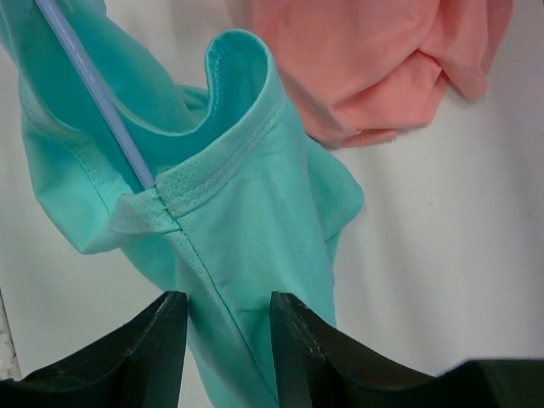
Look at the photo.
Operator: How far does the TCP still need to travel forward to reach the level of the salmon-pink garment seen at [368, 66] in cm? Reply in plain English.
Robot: The along-axis distance from the fingertips to the salmon-pink garment works out to 34.7cm.
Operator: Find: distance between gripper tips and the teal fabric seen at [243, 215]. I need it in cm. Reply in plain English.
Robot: The separation between the fingertips and the teal fabric measures 3.2cm.
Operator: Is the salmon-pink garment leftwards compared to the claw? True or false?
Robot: False.
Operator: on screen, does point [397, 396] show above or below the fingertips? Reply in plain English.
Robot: In the shot, point [397, 396] is below the fingertips.
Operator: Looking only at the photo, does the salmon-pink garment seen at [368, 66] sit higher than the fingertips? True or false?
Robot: True.
